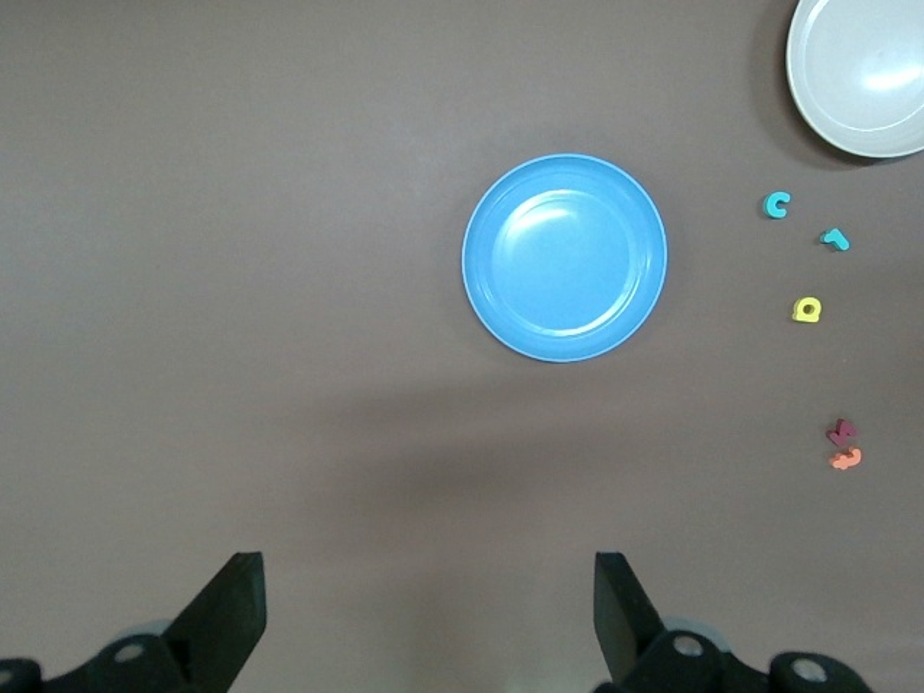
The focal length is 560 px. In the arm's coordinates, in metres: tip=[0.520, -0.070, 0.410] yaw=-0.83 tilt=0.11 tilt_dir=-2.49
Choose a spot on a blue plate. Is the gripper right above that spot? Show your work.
Blue plate: at (566, 241)
Going straight down, the gripper lands at: (460, 333)
Offset right in the picture ~ 0.105 m
Offset up in the picture ~ 0.088 m
Picture right, in the arm's axes = (cos(yaw), sin(yaw)) = (cos(-0.83), sin(-0.83)) = (0.675, -0.738)
Picture up, in the arm's axes = (-sin(yaw), cos(yaw)) = (0.738, 0.675)
Move = offset right * picture right + offset up * picture up = 0.105 * (0.675, -0.738) + 0.088 * (0.738, 0.675) = (0.136, -0.018) m
Target = tip + move = (0.520, -0.070) + (0.136, -0.018) = (0.656, -0.088) m
Distance to move = sqrt(0.136**2 + (-0.018)**2) = 0.137 m
Lined up (within 0.02 m)? 0.137 >= 0.02, so no
